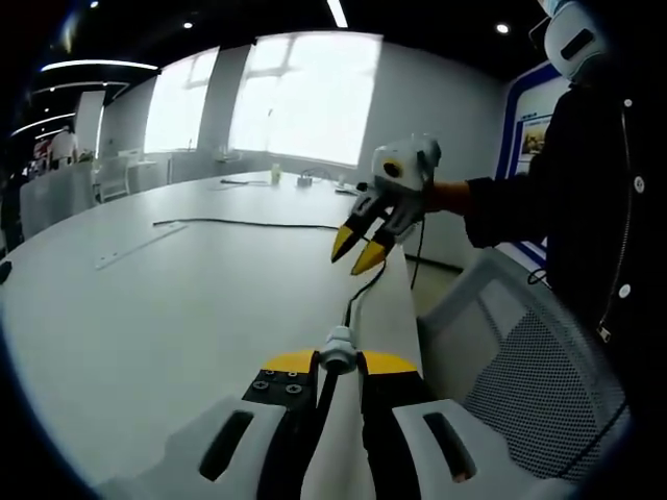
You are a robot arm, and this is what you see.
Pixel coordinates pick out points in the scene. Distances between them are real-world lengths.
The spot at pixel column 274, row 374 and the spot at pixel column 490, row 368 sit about 23.3 cm from each other.
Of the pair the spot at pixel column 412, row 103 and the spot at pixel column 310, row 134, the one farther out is the spot at pixel column 310, row 134.
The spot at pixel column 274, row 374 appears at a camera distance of 7.9 cm.
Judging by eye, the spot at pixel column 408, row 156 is 23.3 cm from the camera.
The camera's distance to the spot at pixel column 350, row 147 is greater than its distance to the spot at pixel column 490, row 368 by 211.7 cm.
